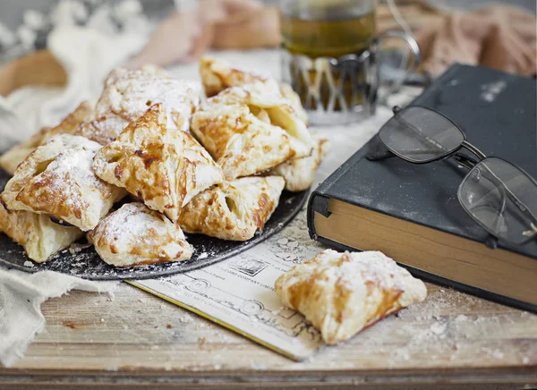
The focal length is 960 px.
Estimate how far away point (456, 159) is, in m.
0.59
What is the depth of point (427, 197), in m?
0.56
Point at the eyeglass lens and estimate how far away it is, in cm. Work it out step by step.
Location: (421, 135)
Opposite edges: (379, 132), (464, 138)
Size in the image = √((464 − 379)² + (138 − 132)²) = 85 px
Real size ≈ 5.4 cm
Distance = focal length × real size / size in the image = 960 × 5.4 / 85 = 61.0 cm
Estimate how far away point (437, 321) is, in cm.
53.2
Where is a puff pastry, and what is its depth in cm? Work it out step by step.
Location: (348, 291)
Opposite edges: (278, 294), (425, 287)
Size in the image = √((425 − 278)² + (294 − 287)²) = 147 px
Real size ≈ 8.0 cm
Distance = focal length × real size / size in the image = 960 × 8.0 / 147 = 52.2 cm
